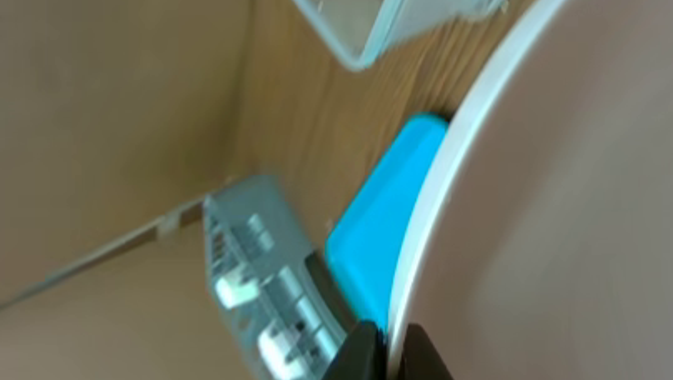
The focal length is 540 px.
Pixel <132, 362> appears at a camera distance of 111.2 centimetres.
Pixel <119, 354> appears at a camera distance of 110.9 centimetres.
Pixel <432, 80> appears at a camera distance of 42.3 centimetres.
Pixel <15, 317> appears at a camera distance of 106.6 centimetres.
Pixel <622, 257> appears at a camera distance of 12.0 centimetres.
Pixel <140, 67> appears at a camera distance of 67.5 centimetres.
